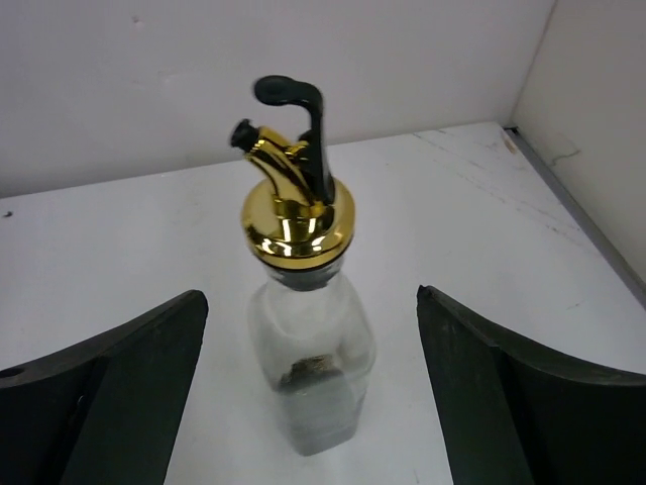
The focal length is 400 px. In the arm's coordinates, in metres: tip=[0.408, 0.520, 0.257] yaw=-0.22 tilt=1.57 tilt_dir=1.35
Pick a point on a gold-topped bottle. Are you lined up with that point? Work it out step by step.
Gold-topped bottle: at (313, 338)
Spot straight below the gripper: (311, 296)
Offset right in the image ≈ 0.001 m
Offset up in the image ≈ -0.003 m
Image right, in the arm's axes = (cos(yaw), sin(yaw)) = (cos(-0.22), sin(-0.22)) = (0.976, -0.218)
Image up, in the arm's axes = (-sin(yaw), cos(yaw)) = (0.218, 0.976)
Move = offset right × image right + offset up × image up = 0.001 × (0.976, -0.218) + (-0.003) × (0.218, 0.976) = (0.000, -0.003) m
New position = tip + move = (0.408, 0.520) + (0.000, -0.003) = (0.408, 0.517) m
Length of the move = √(0.000² + (-0.003)²) = 0.003 m
Lined up (within 0.02 m)? 0.003 < 0.02, so yes
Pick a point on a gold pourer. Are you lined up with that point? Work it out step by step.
Gold pourer: at (299, 211)
Spot straight below the gripper: (311, 296)
Offset right in the image ≈ -0.003 m
Offset up in the image ≈ 0.000 m
Image right, in the arm's axes = (cos(yaw), sin(yaw)) = (cos(-0.22), sin(-0.22)) = (0.976, -0.218)
Image up, in the arm's axes = (-sin(yaw), cos(yaw)) = (0.218, 0.976)
Move = offset right × image right + offset up × image up = -0.003 × (0.976, -0.218) + 0.000 × (0.218, 0.976) = (-0.003, 0.001) m
New position = tip + move = (0.408, 0.520) + (-0.003, 0.001) = (0.405, 0.521) m
Length of the move = √((-0.003)² + 0.001²) = 0.003 m
Lined up (within 0.02 m)? 0.003 < 0.02, so yes
